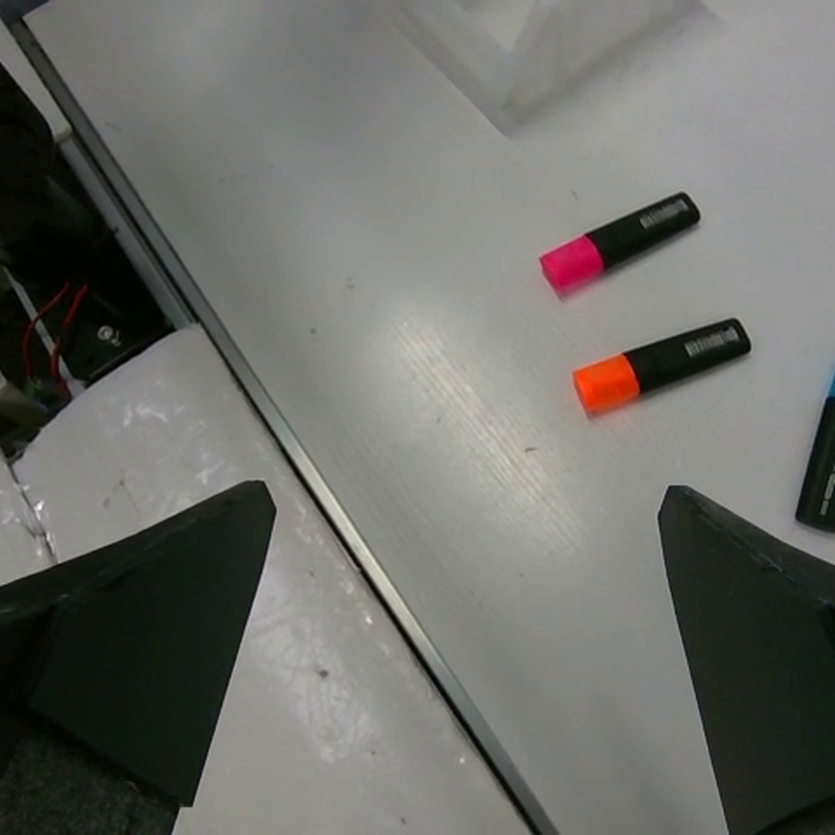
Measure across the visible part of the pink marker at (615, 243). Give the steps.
Physical span ≈ 10.5 cm
Opposite edges: (546, 278), (693, 205)
Apparent span = sqrt((693 - 546)^2 + (278 - 205)^2) = 164 px
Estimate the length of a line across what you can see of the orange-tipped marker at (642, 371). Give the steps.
Physical span ≈ 10.5 cm
Opposite edges: (580, 394), (747, 334)
Apparent span = sqrt((747 - 580)^2 + (394 - 334)^2) = 177 px
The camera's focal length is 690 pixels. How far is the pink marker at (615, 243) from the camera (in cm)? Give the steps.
Distance = focal length * physical span / apparent span = 690 * 10.5 / 164 = 44.2 cm
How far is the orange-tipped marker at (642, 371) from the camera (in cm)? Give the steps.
Distance = focal length * physical span / apparent span = 690 * 10.5 / 177 = 40.9 cm
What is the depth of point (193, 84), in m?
0.518
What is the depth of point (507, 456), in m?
0.401
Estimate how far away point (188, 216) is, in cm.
47.8
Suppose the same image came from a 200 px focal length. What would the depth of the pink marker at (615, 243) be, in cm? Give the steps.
Distance = focal length * physical span / apparent span = 200 * 10.5 / 164 = 12.8 cm
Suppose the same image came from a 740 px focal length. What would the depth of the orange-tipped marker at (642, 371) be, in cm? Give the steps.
Distance = focal length * physical span / apparent span = 740 * 10.5 / 177 = 43.9 cm
